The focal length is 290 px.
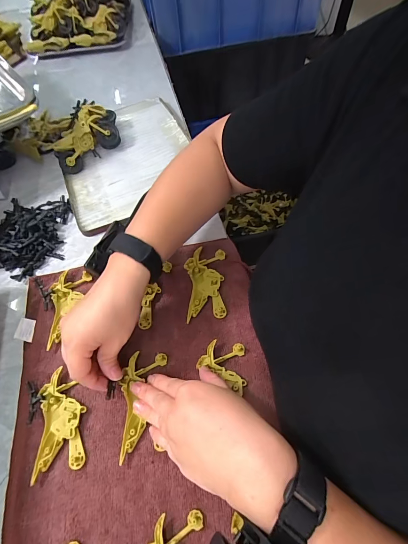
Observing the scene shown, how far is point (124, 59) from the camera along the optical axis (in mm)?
780

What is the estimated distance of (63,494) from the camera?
0.275 m

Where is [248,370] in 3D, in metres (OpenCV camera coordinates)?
(0.050, 0.111, 0.322)

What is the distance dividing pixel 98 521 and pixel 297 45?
1388 mm

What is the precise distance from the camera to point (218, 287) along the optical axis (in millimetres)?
378

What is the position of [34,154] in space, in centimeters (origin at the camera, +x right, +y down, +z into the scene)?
(-32.1, -22.1, 55.8)

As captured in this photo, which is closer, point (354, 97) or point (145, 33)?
point (354, 97)

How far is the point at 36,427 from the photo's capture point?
31.0 centimetres

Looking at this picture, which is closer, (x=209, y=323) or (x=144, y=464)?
(x=144, y=464)

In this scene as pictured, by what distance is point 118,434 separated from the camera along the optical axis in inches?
11.81

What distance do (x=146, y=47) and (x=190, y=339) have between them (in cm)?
83.0

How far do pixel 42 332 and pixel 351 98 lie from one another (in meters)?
0.404

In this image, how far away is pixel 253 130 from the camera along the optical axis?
32.2 cm

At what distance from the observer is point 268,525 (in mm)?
175

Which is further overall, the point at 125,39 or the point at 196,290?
the point at 125,39

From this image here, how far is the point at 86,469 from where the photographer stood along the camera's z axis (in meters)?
0.286

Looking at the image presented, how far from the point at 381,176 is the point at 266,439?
0.660 feet

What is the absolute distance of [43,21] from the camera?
69.9 cm

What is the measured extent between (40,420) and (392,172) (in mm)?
401

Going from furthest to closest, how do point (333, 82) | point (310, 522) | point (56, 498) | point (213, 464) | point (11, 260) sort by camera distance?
point (11, 260) → point (56, 498) → point (333, 82) → point (213, 464) → point (310, 522)

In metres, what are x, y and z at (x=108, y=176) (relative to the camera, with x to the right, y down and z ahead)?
(-0.166, -0.165, 0.512)

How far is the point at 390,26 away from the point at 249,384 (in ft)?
1.051

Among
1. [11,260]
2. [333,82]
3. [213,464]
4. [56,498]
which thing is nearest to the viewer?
[213,464]
